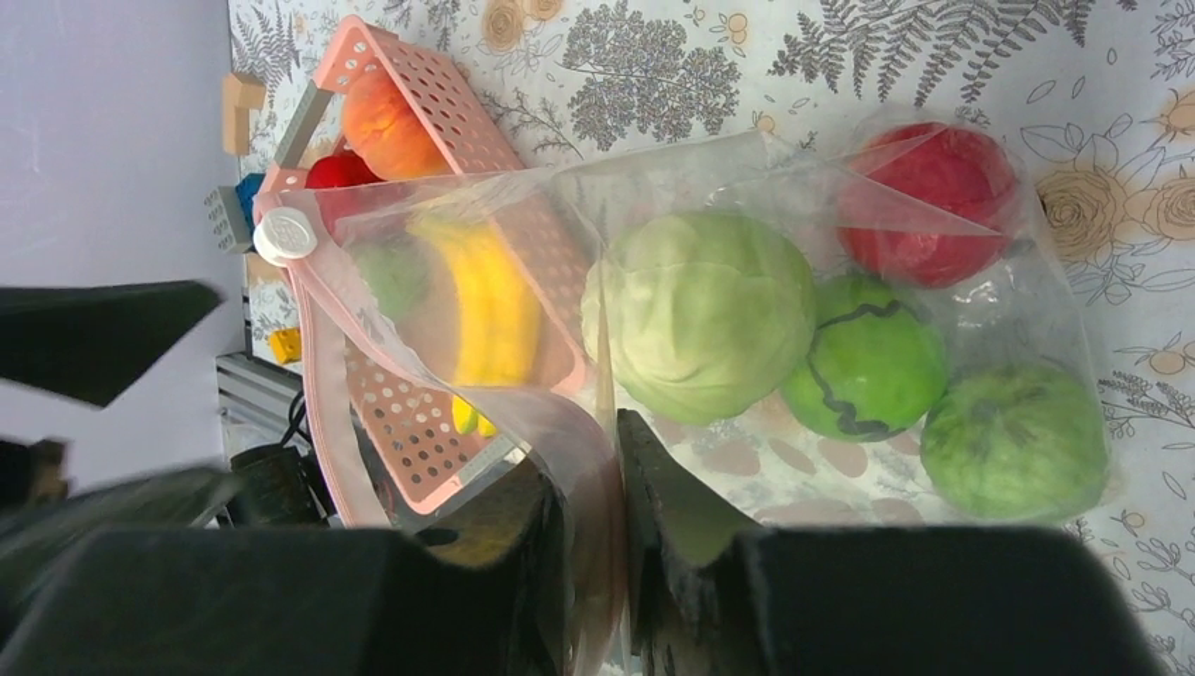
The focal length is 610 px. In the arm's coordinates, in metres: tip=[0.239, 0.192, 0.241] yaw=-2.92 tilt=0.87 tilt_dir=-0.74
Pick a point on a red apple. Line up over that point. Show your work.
Red apple: at (930, 197)
Where the gripper would land: (758, 347)
Offset right in the image ≈ 0.047 m
Offset up in the image ≈ 0.058 m
Image right, in the arm's axes = (cos(yaw), sin(yaw)) = (cos(-2.92), sin(-2.92)) = (-0.976, -0.220)
Image up, in the arm's axes = (-sin(yaw), cos(yaw)) = (0.220, -0.976)
Move = offset right * image right + offset up * image up = 0.047 * (-0.976, -0.220) + 0.058 * (0.220, -0.976) = (-0.033, -0.067) m
New position = tip + move = (0.239, 0.192) + (-0.033, -0.067) = (0.206, 0.125) m
Distance to move = sqrt((-0.033)^2 + (-0.067)^2) = 0.075 m
Lined up before the move (within 0.02 m)? 0.075 >= 0.02, so no
